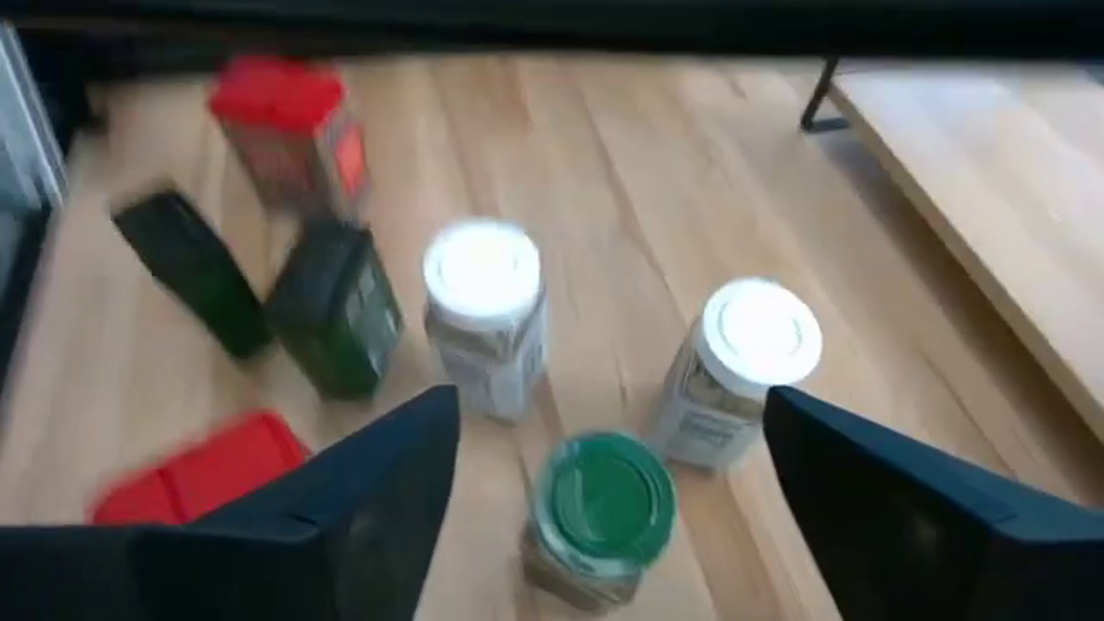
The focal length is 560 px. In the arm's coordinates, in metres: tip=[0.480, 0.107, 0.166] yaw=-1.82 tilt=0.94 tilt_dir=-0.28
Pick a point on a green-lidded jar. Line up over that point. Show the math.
Green-lidded jar: pixel (604, 504)
Where the gripper would land: (586, 502)
Gap right in the picture ≈ 0.006 m
Gap up in the picture ≈ 0.000 m
Picture right, in the arm's axes = (cos(yaw), sin(yaw)) = (cos(-1.82), sin(-1.82)) = (-0.247, -0.969)
Picture up, in the arm's axes = (-sin(yaw), cos(yaw)) = (0.969, -0.247)
Move = gap right × picture right + gap up × picture up = 0.006 × (-0.247, -0.969) + 0.000 × (0.969, -0.247) = (-0.001, -0.006) m
Target = tip + move = (0.480, 0.107) + (-0.001, -0.006) = (0.479, 0.101) m
Distance to move = √((-0.001)² + (-0.006)²) = 0.006 m
Lined up to begin with (within 0.02 m)? 0.006 < 0.02, so yes
